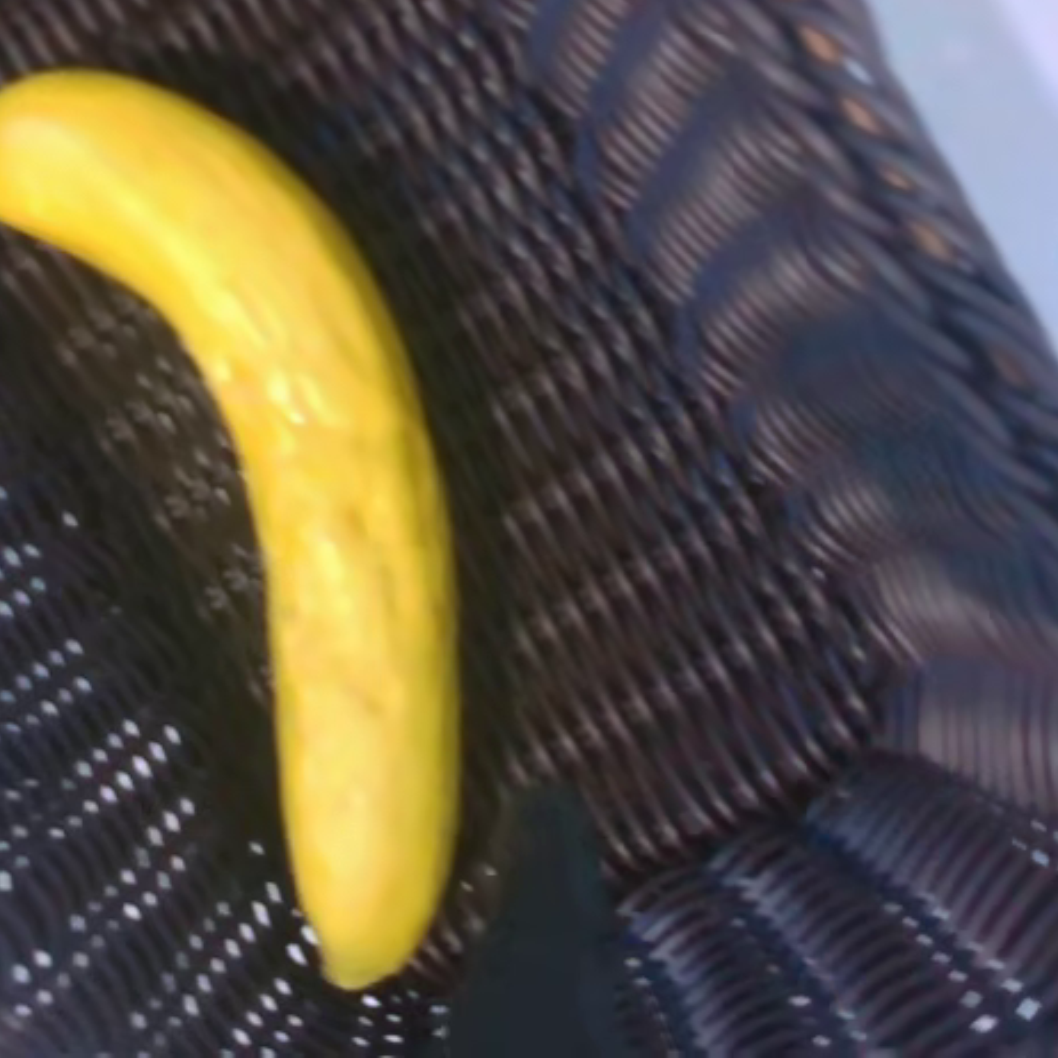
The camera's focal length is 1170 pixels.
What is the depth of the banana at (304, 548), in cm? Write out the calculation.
Real size ≈ 17.5 cm
Edge pixels: (29, 78), (457, 810)
Apparent size = sqrt((457 - 29)^2 + (810 - 78)^2) = 848 px
Distance from the camera = focal length * real size / apparent size = 1170 * 17.5 / 848 = 24.1 cm
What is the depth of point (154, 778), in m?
0.256
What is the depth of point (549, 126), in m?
0.257
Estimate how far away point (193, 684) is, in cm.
27.1
